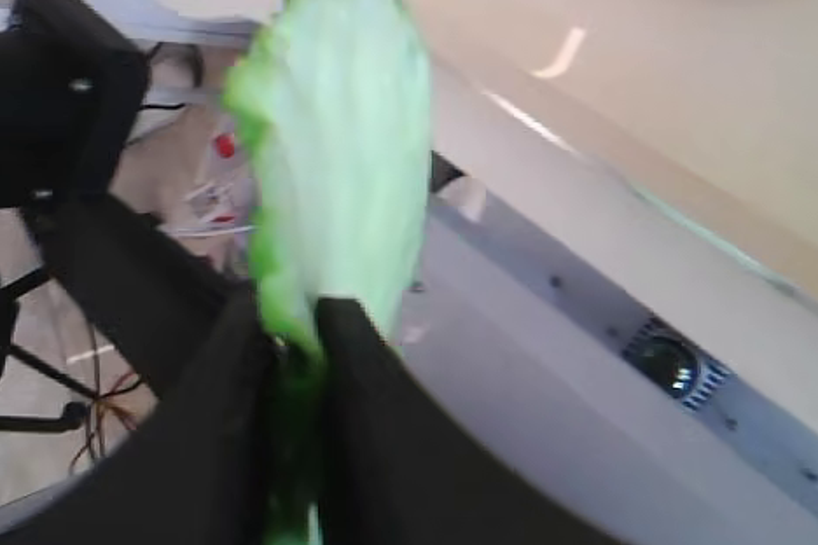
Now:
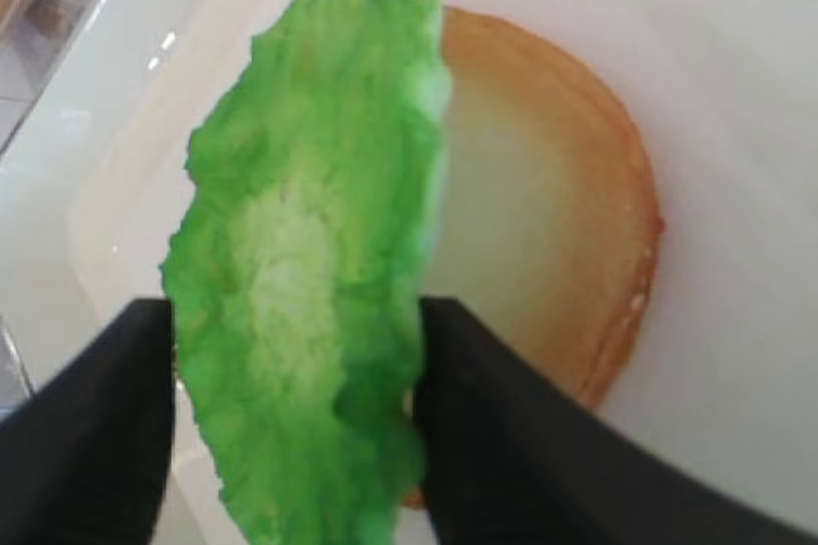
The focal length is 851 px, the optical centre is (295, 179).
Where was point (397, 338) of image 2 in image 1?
out of view
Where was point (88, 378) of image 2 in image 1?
on the gripper
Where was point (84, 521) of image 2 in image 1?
on the gripper
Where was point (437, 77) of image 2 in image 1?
out of view
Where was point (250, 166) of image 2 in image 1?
out of view
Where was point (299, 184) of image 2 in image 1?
out of view
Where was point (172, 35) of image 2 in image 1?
out of view
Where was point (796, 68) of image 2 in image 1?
out of view
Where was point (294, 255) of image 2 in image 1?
out of view
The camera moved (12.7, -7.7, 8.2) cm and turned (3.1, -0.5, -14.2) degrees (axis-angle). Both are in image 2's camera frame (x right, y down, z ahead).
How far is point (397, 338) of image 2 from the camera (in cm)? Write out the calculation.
Match in image 1: out of view, so can't triangulate
Depth by eye ~ 11.4 cm
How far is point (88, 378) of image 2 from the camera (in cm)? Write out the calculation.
Match in image 1: it moves with the camera, so can't triangulate
Depth by eye ~ 9.3 cm
